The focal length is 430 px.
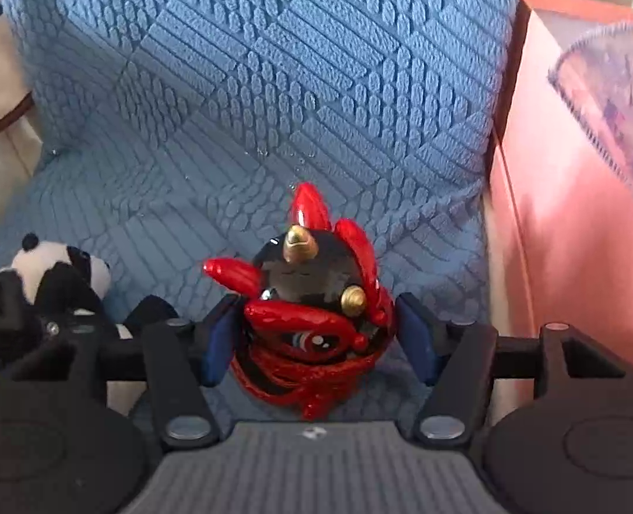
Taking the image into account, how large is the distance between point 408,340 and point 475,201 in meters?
0.182

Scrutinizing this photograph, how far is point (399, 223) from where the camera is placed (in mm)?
256

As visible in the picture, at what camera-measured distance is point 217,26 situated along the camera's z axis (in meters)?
0.231

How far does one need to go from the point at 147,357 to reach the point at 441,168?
0.761 feet

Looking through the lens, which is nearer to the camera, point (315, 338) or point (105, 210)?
point (315, 338)

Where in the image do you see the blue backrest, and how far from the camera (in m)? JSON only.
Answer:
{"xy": [252, 14], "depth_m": 0.221}

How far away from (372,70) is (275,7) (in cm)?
6.9

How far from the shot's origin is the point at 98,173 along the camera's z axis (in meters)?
0.326

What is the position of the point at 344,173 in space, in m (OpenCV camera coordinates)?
(0.019, -0.055, 0.281)

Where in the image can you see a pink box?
(601,218)

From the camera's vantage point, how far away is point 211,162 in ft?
1.021

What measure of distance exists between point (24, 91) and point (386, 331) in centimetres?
35.8

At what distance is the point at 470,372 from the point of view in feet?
0.249

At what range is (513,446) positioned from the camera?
5.4cm

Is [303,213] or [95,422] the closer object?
[95,422]

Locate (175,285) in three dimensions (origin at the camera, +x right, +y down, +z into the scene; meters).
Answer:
(-0.086, 0.018, 0.255)

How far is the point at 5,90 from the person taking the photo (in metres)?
0.275

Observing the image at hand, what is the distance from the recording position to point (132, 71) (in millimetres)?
272

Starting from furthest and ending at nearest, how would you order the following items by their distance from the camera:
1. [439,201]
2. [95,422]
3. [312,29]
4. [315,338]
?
[439,201] > [312,29] > [315,338] > [95,422]
